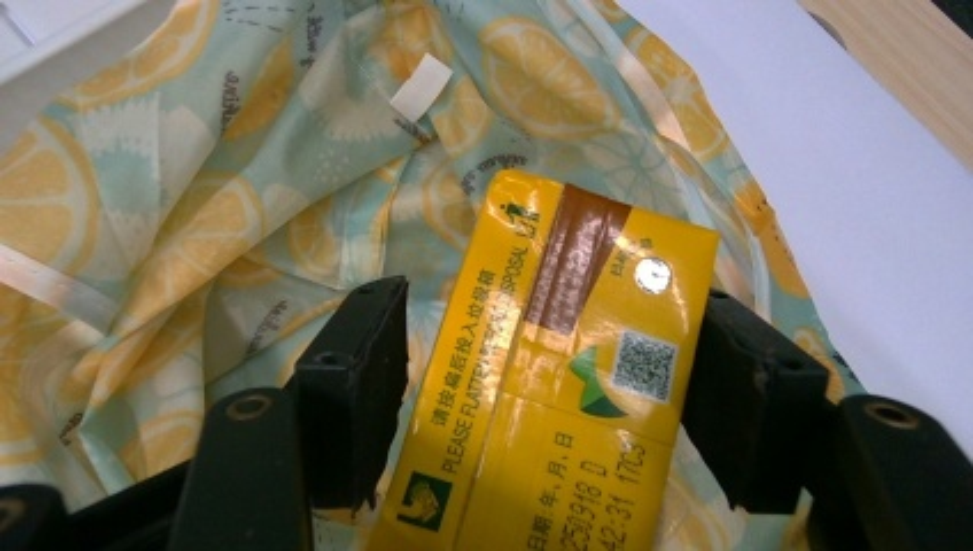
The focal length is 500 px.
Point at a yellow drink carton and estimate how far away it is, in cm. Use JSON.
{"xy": [531, 471], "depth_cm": 7.2}
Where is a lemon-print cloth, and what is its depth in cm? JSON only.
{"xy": [223, 184], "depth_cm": 13.3}
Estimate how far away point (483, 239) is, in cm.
8.1
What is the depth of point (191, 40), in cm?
12.1
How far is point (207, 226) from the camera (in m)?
0.132
